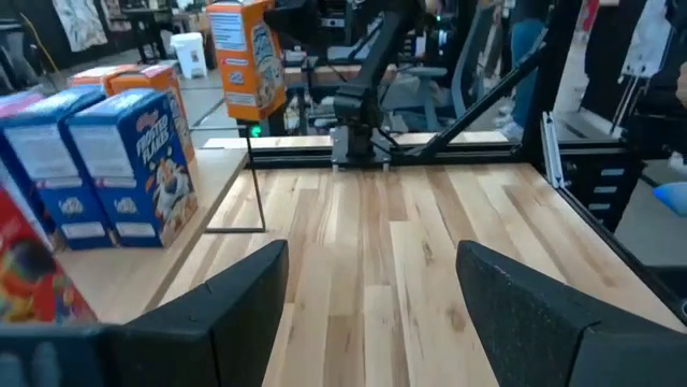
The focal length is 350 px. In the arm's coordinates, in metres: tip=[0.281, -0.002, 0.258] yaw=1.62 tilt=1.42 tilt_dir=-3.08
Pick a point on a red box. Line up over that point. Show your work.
Red box: at (41, 299)
Going straight down, the gripper lands: below the picture
Gap right in the picture ≈ -0.187 m
Gap up in the picture ≈ 0.055 m
Picture right, in the arm's axes = (cos(yaw), sin(yaw)) = (cos(1.62), sin(1.62)) = (-0.049, 0.999)
Picture up, in the arm's axes = (-sin(yaw), cos(yaw)) = (-0.999, -0.049)
Move = gap right · picture right + gap up · picture up = -0.187 · (-0.049, 0.999) + 0.055 · (-0.999, -0.049) = (-0.046, -0.190) m
Target = tip + move = (0.281, -0.002) + (-0.046, -0.190) = (0.235, -0.192) m
Length of the move = √((-0.046)² + (-0.190)²) = 0.195 m
Lined up already (within 0.02 m)? 0.195 ≥ 0.02, so no
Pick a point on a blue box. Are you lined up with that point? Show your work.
Blue box: at (140, 170)
Going straight down, the gripper lands: below the picture
Gap right in the picture ≈ -0.177 m
Gap up in the picture ≈ 0.164 m
Picture right, in the arm's axes = (cos(yaw), sin(yaw)) = (cos(1.62), sin(1.62)) = (-0.049, 0.999)
Picture up, in the arm's axes = (-sin(yaw), cos(yaw)) = (-0.999, -0.049)
Move = gap right · picture right + gap up · picture up = -0.177 · (-0.049, 0.999) + 0.164 · (-0.999, -0.049) = (-0.155, -0.185) m
Target = tip + move = (0.281, -0.002) + (-0.155, -0.185) = (0.126, -0.187) m
Length of the move = √((-0.155)² + (-0.185)²) = 0.241 m
Lined up (within 0.02 m)? 0.241 ≥ 0.02, so no
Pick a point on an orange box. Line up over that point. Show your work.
Orange box: at (247, 42)
Going straight down, the gripper lands: below the picture
Gap right in the picture ≈ -0.110 m
Gap up in the picture ≈ 0.304 m
Picture right, in the arm's axes = (cos(yaw), sin(yaw)) = (cos(1.62), sin(1.62)) = (-0.049, 0.999)
Picture up, in the arm's axes = (-sin(yaw), cos(yaw)) = (-0.999, -0.049)
Move = gap right · picture right + gap up · picture up = -0.110 · (-0.049, 0.999) + 0.304 · (-0.999, -0.049) = (-0.298, -0.125) m
Target = tip + move = (0.281, -0.002) + (-0.298, -0.125) = (-0.017, -0.127) m
Length of the move = √((-0.298)² + (-0.125)²) = 0.323 m
Lined up already (within 0.02 m)? 0.323 ≥ 0.02, so no
